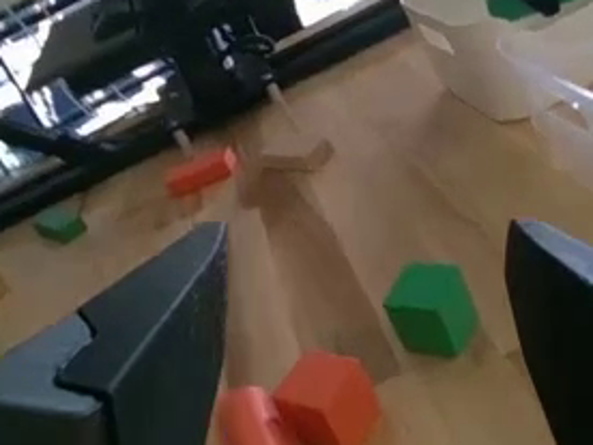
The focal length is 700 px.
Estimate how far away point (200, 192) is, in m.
0.607
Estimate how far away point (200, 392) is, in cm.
8.7
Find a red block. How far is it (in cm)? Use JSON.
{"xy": [327, 396], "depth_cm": 29.4}
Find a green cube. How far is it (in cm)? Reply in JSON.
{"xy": [432, 312], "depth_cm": 31.5}
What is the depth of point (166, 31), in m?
0.690
